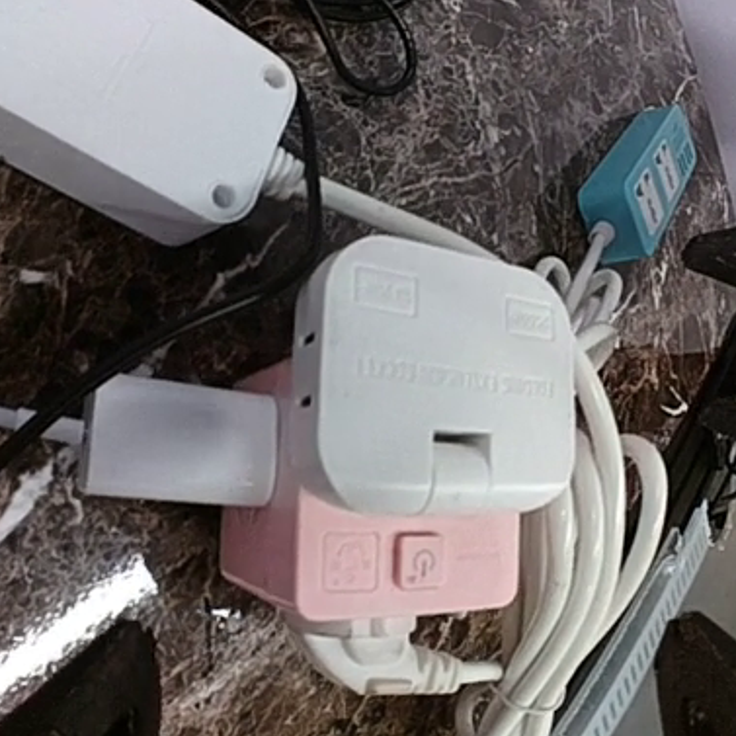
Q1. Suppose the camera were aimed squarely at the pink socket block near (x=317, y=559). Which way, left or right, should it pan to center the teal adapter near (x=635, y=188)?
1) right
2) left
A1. 1

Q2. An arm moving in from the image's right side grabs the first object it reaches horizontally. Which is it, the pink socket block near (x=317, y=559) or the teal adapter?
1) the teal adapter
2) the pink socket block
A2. 1

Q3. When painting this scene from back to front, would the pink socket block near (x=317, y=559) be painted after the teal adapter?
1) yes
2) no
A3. 1

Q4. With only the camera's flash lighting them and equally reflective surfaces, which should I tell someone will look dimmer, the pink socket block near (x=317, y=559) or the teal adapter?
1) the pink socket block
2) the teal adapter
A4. 2

